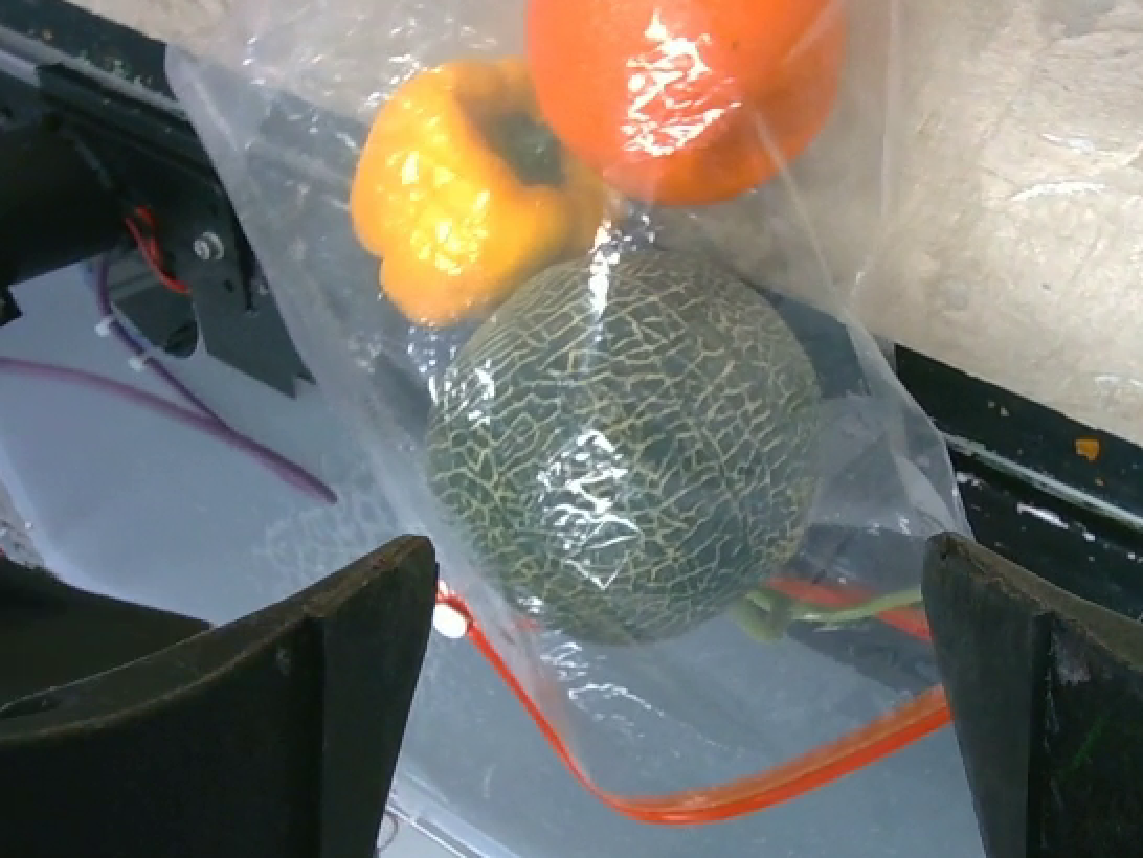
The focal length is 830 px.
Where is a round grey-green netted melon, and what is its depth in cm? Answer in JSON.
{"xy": [620, 436], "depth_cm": 20.9}
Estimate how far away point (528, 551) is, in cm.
22.0
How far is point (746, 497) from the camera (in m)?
0.22
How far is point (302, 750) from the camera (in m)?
0.10
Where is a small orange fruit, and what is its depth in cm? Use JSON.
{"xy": [685, 65], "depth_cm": 17.4}
